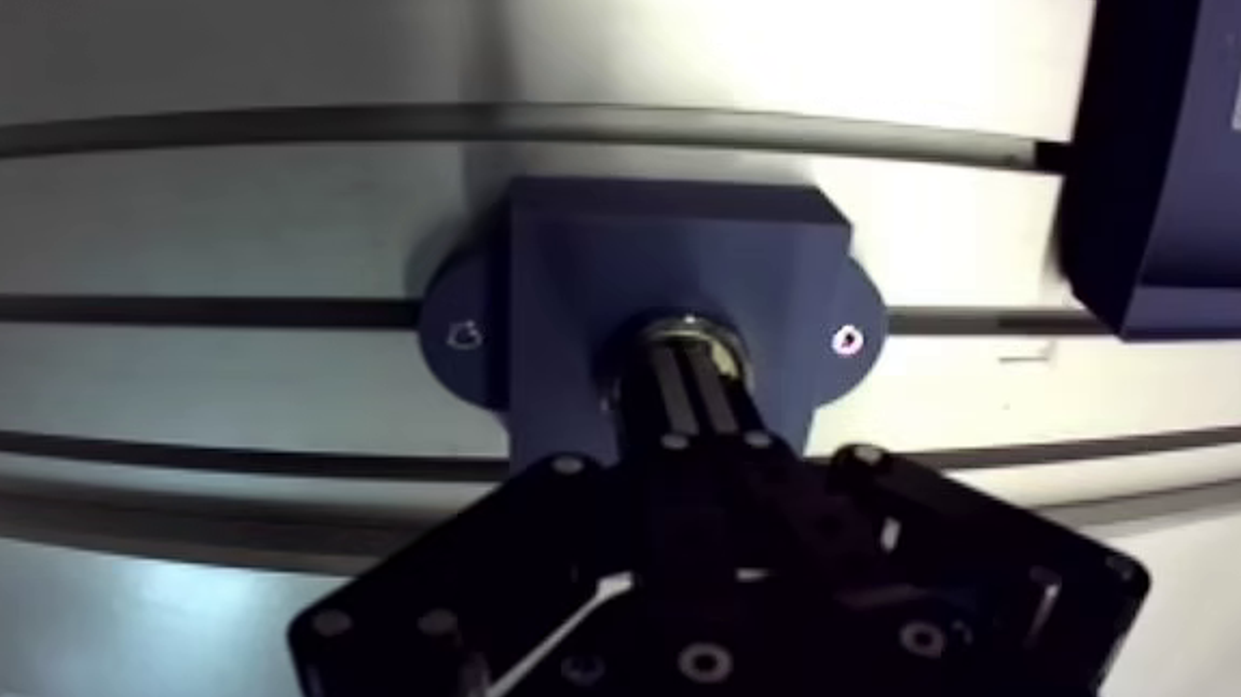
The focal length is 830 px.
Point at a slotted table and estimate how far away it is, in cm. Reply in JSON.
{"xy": [160, 63], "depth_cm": 17.6}
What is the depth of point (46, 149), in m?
0.190
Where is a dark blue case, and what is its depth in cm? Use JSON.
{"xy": [1175, 106], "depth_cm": 14.8}
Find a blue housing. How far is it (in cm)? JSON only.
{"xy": [570, 270], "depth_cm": 17.7}
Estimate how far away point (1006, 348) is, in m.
0.214
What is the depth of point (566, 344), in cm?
18.5
